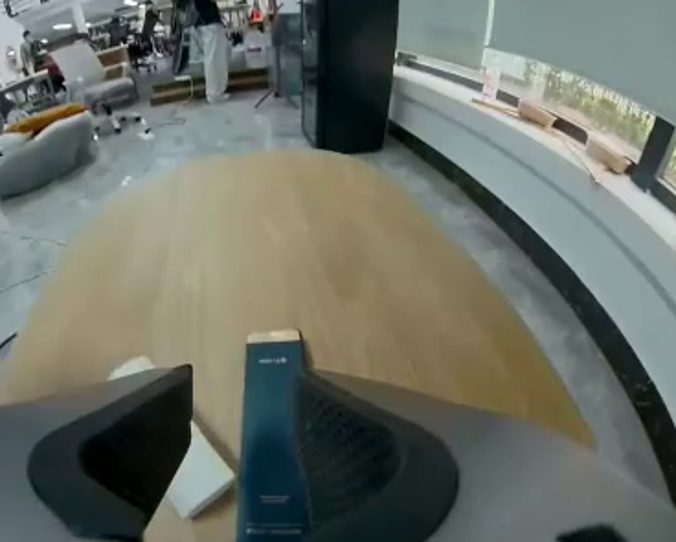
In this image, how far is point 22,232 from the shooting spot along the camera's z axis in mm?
788

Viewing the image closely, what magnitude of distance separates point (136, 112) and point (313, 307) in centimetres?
317.5

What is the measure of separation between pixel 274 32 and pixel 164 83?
165.9 cm

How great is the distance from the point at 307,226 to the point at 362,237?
0.212 ft

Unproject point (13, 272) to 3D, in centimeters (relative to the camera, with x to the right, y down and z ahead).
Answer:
(-128.9, 5.7, 63.5)

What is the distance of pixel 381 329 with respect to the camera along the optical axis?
24.3 centimetres

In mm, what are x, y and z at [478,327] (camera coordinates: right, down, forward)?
(128, 52, 256)

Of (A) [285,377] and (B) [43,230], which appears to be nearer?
(A) [285,377]

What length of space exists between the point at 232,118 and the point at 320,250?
211.8 cm

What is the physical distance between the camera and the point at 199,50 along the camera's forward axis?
1.969 metres

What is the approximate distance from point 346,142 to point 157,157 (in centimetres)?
115.3

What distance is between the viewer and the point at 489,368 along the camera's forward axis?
230 millimetres

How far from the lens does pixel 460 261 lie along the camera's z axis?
1.021 ft

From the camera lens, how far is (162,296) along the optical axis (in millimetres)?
230

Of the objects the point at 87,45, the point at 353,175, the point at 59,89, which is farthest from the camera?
the point at 59,89

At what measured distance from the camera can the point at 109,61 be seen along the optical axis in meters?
1.841

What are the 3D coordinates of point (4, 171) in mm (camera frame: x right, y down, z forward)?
(-1930, -558, 798)

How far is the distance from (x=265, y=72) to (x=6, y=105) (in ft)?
12.777

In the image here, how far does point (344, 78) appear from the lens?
116.7 cm

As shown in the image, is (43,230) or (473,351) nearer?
(473,351)

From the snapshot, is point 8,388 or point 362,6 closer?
point 8,388

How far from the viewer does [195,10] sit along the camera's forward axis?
160.1 centimetres

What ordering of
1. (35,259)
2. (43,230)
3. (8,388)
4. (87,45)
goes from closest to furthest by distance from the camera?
(8,388) → (35,259) → (43,230) → (87,45)
